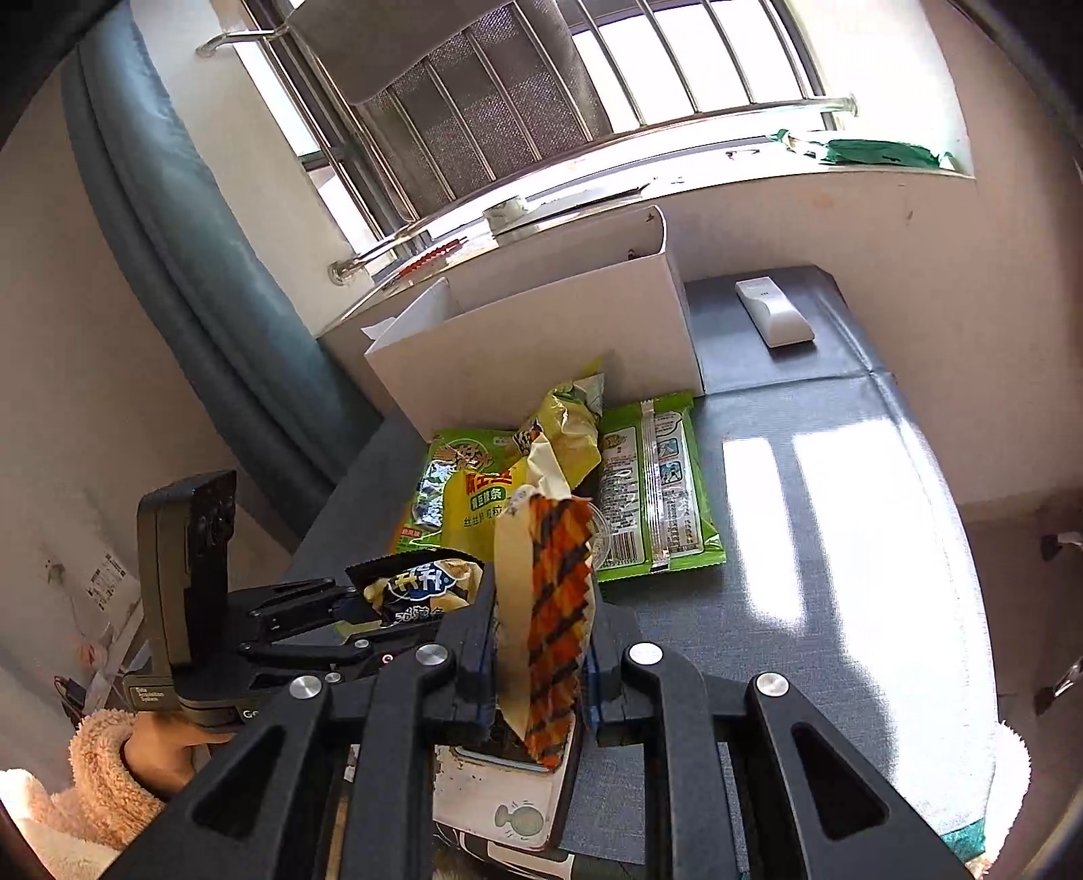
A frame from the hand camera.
Left or right: which way does the white remote travel to reach the white cardboard box at (475, 353) in this shot?
Left.
To put the green pack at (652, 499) at the white cardboard box at (475, 353), which way in the frame must it move? Answer with up or down.
Up.
Is the green pack on the right-hand or left-hand side of the white cardboard box at (475, 353) in this picture?
Right.
is the green pack narrow enough for a gripper opening of 10 centimetres? (yes/no)
Yes.
In the image, is the white remote up or down from the green pack?
Up.
